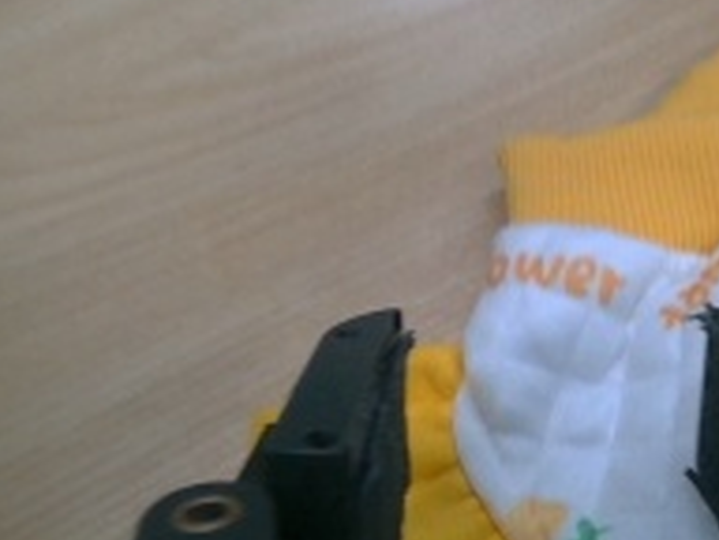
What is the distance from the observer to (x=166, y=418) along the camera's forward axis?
0.145m

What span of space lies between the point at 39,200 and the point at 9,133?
20mm

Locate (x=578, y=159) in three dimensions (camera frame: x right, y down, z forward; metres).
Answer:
(0.039, -0.019, 0.141)

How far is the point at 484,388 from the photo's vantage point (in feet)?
0.385

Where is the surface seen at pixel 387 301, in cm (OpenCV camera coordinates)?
(0.6, 0.6, 15.1)

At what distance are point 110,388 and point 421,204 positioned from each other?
0.066m

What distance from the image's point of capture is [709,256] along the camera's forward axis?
0.130 metres

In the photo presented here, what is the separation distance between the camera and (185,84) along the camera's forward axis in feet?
0.601

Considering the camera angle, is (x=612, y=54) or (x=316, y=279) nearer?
(x=316, y=279)

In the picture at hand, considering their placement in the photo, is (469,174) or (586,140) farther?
(469,174)

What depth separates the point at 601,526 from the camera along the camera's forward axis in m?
0.100

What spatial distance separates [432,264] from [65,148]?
80 millimetres

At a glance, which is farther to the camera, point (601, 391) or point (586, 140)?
point (586, 140)

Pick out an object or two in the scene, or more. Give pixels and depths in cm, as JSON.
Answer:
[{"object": "white fabric", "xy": [597, 403], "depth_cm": 11.3}]

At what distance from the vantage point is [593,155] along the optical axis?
14.1 centimetres

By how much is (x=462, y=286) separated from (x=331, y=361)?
65mm

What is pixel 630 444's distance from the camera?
98 mm

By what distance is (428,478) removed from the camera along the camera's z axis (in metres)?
0.109
